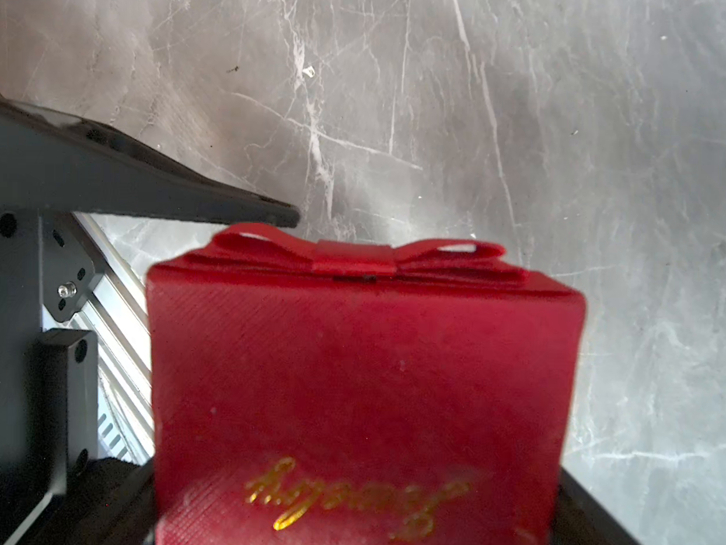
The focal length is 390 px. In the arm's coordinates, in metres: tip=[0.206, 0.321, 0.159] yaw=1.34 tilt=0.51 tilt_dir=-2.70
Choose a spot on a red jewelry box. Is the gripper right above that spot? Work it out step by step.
Red jewelry box: pixel (363, 375)
Where the gripper would land: (352, 467)
Gap right in the image: about 0.007 m
Gap up in the image: about 0.029 m
Image right, in the arm's axes = (cos(yaw), sin(yaw)) = (cos(1.34), sin(1.34)) = (0.229, 0.973)
Image up, in the arm's axes = (-sin(yaw), cos(yaw)) = (-0.973, 0.229)
Move = gap right * image right + gap up * image up = 0.007 * (0.229, 0.973) + 0.029 * (-0.973, 0.229) = (-0.027, 0.013) m
New position = tip + move = (0.206, 0.321) + (-0.027, 0.013) = (0.179, 0.334) m
Distance to move = sqrt((-0.027)^2 + 0.013^2) = 0.030 m
Lined up (within 0.02 m)? 0.030 >= 0.02, so no
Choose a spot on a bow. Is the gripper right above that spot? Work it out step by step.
Bow: pixel (251, 246)
Where the gripper would land: (352, 467)
Gap right in the image: about -0.015 m
Gap up in the image: about 0.051 m
Image right, in the arm's axes = (cos(yaw), sin(yaw)) = (cos(1.34), sin(1.34)) = (0.229, 0.973)
Image up, in the arm's axes = (-sin(yaw), cos(yaw)) = (-0.973, 0.229)
Move = gap right * image right + gap up * image up = -0.015 * (0.229, 0.973) + 0.051 * (-0.973, 0.229) = (-0.053, -0.003) m
New position = tip + move = (0.206, 0.321) + (-0.053, -0.003) = (0.153, 0.318) m
Distance to move = sqrt((-0.053)^2 + (-0.003)^2) = 0.053 m
Lined up (within 0.02 m)? 0.053 >= 0.02, so no
